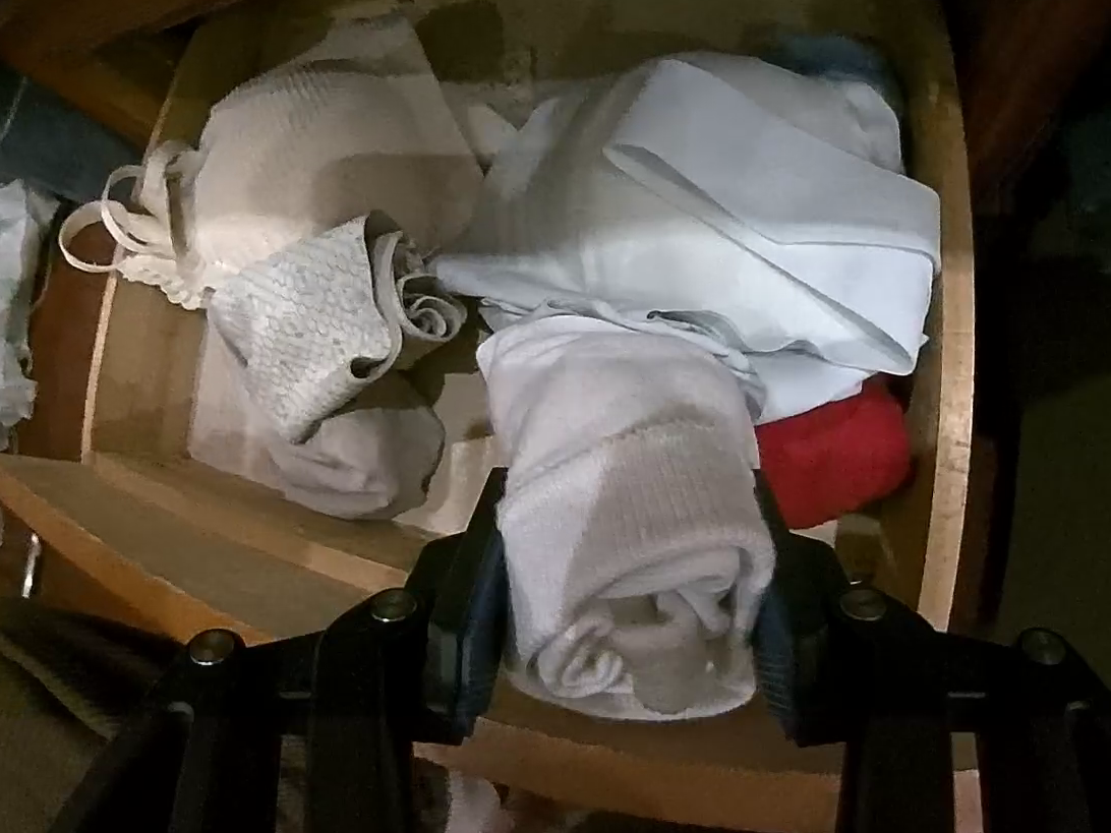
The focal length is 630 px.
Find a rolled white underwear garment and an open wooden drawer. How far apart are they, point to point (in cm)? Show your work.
Rolled white underwear garment: pixel (632, 450), depth ≈ 10.6 cm
Open wooden drawer: pixel (952, 246), depth ≈ 16.2 cm
Difference in the image plane ≈ 10.2 cm
Depth difference = 16.2 - 10.6 = 5.6 cm
Distance = sqrt(difference in the image plane^2 + depth difference^2) = sqrt(10.2^2 + 5.6^2) = 11.6 cm
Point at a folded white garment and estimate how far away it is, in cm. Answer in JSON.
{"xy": [713, 216], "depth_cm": 16.3}
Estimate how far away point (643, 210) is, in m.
0.169
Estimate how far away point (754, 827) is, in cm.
8.7
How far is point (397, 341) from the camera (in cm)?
18.6
